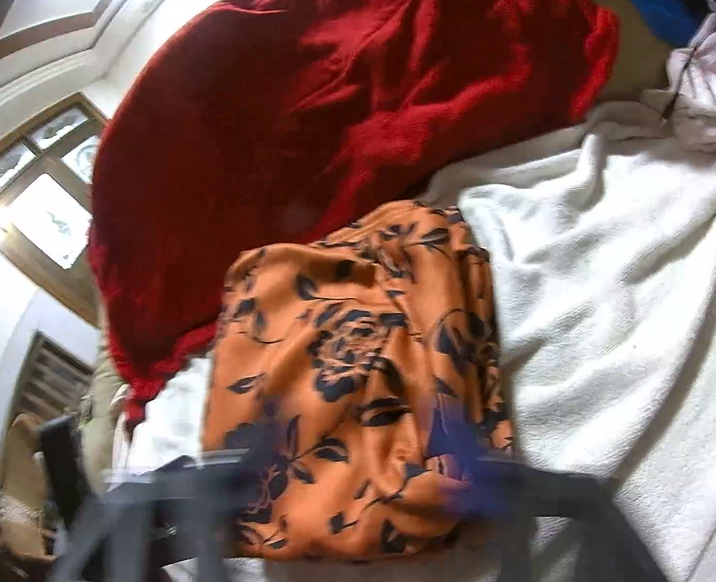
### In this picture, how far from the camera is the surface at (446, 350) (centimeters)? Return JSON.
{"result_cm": 14.9}

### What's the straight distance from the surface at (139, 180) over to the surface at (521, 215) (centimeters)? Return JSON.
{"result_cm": 54.8}

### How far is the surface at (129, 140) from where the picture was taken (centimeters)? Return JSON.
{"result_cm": 39.0}

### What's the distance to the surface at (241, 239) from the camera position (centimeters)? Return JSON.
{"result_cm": 37.5}

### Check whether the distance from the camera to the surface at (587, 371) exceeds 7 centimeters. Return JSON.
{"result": true}

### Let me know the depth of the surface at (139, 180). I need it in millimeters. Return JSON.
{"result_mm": 412}

